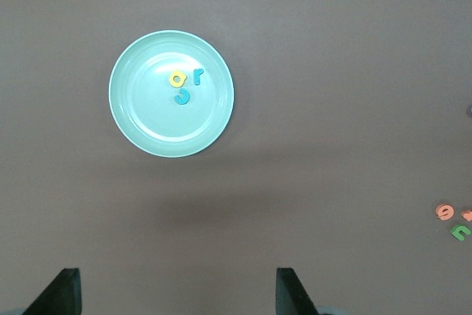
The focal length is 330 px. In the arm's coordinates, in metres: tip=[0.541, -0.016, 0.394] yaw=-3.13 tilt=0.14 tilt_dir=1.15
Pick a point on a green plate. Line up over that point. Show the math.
Green plate: at (170, 119)
Spot straight below the gripper: (208, 136)
Offset right in the image ≈ -0.063 m
Offset up in the image ≈ 0.027 m
Image right, in the arm's axes = (cos(yaw), sin(yaw)) = (cos(-3.13), sin(-3.13)) = (-1.000, -0.012)
Image up, in the arm's axes = (-sin(yaw), cos(yaw)) = (0.012, -1.000)
Move = offset right * image right + offset up * image up = -0.063 * (-1.000, -0.012) + 0.027 * (0.012, -1.000) = (0.063, -0.026) m
Target = tip + move = (0.541, -0.016) + (0.063, -0.026) = (0.604, -0.042) m
Distance to move = sqrt(0.063^2 + (-0.026)^2) = 0.068 m
Already lined up (within 0.02 m)? 0.068 >= 0.02, so no
